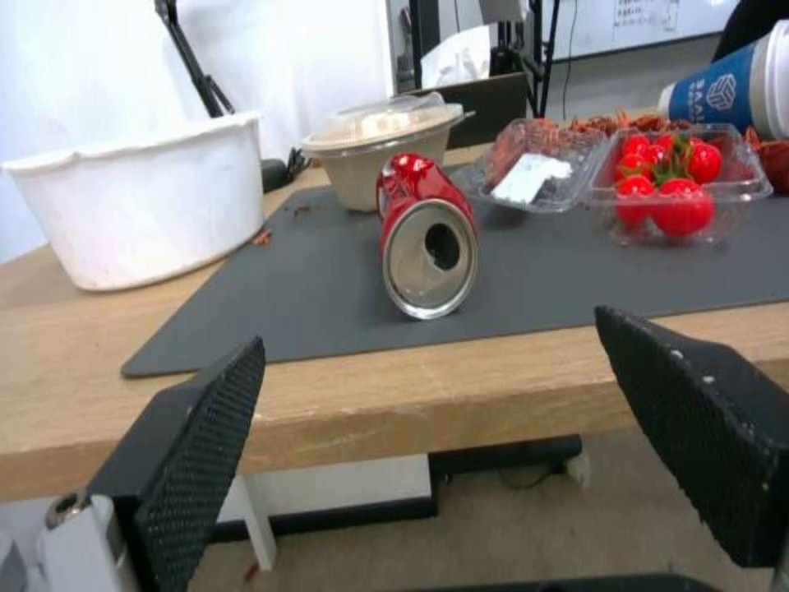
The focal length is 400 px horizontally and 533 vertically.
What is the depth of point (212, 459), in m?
0.086
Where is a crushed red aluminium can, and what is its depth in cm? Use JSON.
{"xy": [428, 237], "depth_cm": 22.7}
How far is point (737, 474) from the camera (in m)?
0.069
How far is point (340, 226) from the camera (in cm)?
41.4
